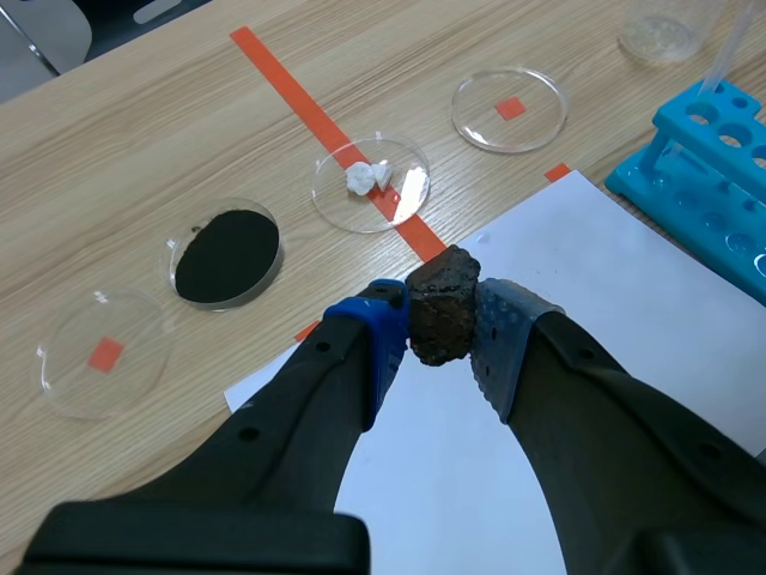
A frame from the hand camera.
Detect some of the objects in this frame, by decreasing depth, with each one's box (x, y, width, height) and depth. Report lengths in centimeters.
- clear glass petri dish: [451, 66, 119, 87], 38.1 cm
- clear glass petri dish: [311, 133, 120, 101], 35.5 cm
- clear glass petri dish: [160, 198, 124, 113], 35.4 cm
- white chunk: [371, 164, 22, 26], 34.9 cm
- white chunk: [346, 162, 30, 34], 34.8 cm
- black powder: [175, 210, 104, 93], 34.2 cm
- clear glass petri dish: [34, 290, 136, 129], 31.9 cm
- blue test tube rack: [606, 80, 160, 225], 31.2 cm
- white paper sheet: [226, 172, 540, 403], 26.3 cm

